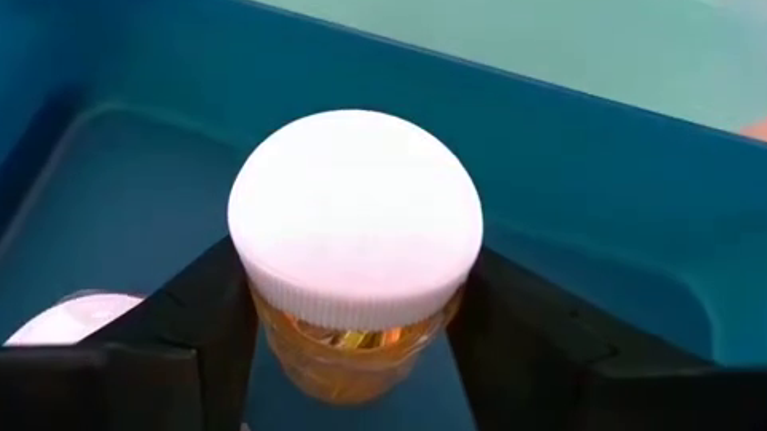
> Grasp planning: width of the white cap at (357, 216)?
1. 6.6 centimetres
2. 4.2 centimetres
2
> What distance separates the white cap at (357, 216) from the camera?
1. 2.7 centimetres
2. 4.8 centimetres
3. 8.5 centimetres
3
